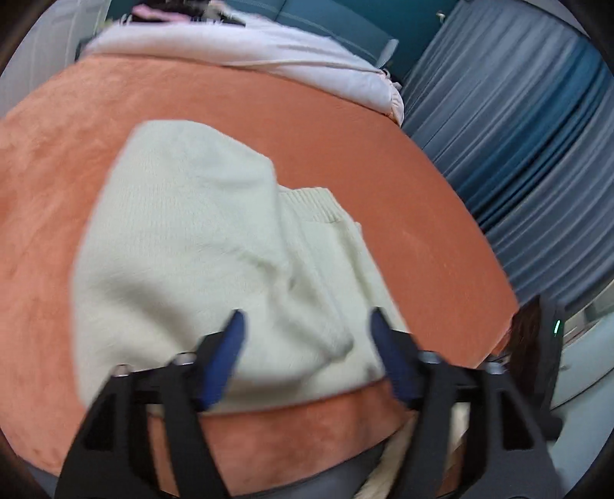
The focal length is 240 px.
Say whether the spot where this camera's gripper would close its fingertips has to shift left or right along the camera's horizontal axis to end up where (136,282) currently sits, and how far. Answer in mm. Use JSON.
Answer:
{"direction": "left", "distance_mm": 117}

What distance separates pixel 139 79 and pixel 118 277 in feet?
2.008

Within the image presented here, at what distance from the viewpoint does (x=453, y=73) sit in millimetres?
1233

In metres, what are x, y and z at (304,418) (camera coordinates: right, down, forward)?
(-0.001, 0.159, 0.181)

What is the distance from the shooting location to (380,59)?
1404mm

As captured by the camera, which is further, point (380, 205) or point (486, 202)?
point (486, 202)

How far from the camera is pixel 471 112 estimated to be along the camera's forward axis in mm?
1191

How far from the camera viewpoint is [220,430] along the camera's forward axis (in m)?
0.143

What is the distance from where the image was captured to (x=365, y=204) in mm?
437

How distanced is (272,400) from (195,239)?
0.144m

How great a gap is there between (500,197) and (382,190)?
50.10 inches

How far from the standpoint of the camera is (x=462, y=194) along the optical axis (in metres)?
1.356

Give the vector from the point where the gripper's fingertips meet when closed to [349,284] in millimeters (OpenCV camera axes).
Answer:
(52, 6, 142)

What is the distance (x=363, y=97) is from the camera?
104.4cm

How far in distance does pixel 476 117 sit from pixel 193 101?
1.782 metres

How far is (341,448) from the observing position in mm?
172

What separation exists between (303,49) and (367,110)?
46.6cm

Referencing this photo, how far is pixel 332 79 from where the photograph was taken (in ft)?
2.931

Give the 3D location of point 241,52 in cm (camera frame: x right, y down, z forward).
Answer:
(-23.7, -72.8, 61.7)

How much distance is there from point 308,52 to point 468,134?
124.7 centimetres

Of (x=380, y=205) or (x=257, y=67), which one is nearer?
(x=380, y=205)

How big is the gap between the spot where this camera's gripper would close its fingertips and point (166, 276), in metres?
0.100

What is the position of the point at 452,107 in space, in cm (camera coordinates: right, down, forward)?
(114.1, -110.1, 131.8)

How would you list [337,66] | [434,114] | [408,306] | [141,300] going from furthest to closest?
1. [434,114]
2. [337,66]
3. [408,306]
4. [141,300]

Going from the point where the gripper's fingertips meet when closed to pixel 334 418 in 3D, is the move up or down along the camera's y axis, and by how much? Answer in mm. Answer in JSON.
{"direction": "down", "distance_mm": 135}

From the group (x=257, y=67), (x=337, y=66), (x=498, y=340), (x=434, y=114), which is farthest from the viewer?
(x=434, y=114)

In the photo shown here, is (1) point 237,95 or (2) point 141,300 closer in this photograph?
(2) point 141,300
